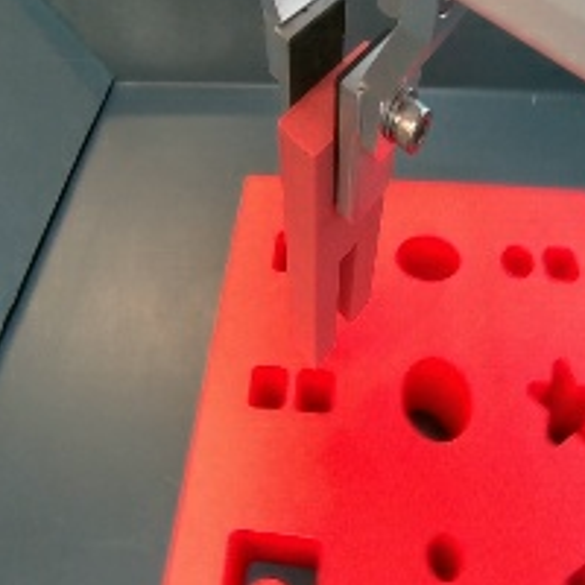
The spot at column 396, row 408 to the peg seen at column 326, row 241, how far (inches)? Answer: about 4.1 in
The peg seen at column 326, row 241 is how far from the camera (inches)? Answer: about 6.0 in
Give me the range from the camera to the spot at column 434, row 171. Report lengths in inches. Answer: about 14.5 in
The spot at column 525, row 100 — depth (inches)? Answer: about 15.6 in
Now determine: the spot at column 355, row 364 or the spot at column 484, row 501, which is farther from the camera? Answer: the spot at column 355, row 364
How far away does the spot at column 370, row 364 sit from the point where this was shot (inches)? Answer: about 9.5 in
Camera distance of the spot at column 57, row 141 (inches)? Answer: about 15.3 in
